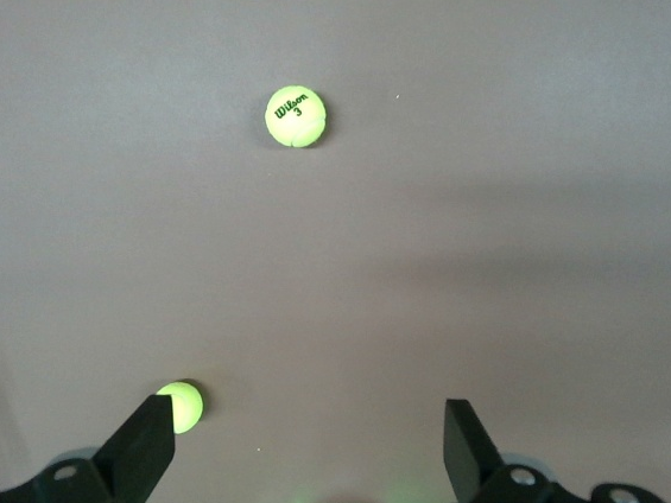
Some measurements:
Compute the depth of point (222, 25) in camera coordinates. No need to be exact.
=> 54 cm
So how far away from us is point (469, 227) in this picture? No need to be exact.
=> 59 cm
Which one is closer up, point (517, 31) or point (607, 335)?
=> Point (517, 31)
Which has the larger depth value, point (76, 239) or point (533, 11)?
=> Point (76, 239)
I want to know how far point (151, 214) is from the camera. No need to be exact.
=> 60 cm
